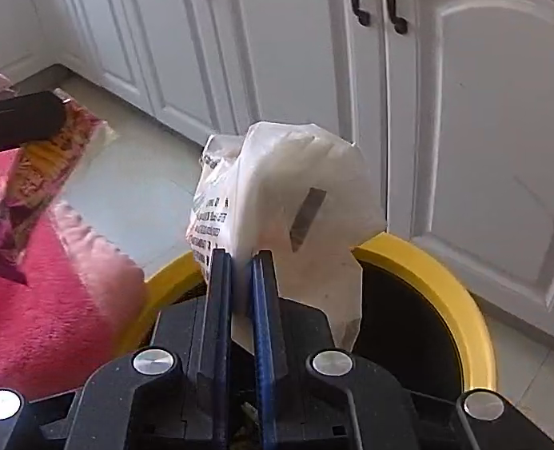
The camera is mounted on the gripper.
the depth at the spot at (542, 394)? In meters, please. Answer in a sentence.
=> The spot at (542, 394) appears at a camera distance of 0.713m.
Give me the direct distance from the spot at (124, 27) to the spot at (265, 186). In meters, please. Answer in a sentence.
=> The distance separating the spot at (124, 27) and the spot at (265, 186) is roughly 1.259m.
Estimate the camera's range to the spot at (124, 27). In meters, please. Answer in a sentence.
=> Relative to the camera, the spot at (124, 27) sits at a depth of 1.210m.
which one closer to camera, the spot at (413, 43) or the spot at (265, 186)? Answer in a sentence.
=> Between the spot at (413, 43) and the spot at (265, 186), the one that comes first in depth is the spot at (265, 186).
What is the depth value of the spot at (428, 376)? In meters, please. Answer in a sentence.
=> The spot at (428, 376) appears at a camera distance of 0.363m.
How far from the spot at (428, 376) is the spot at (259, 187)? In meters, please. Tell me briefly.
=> Straight-line distance, the spot at (259, 187) to the spot at (428, 376): 0.290m.
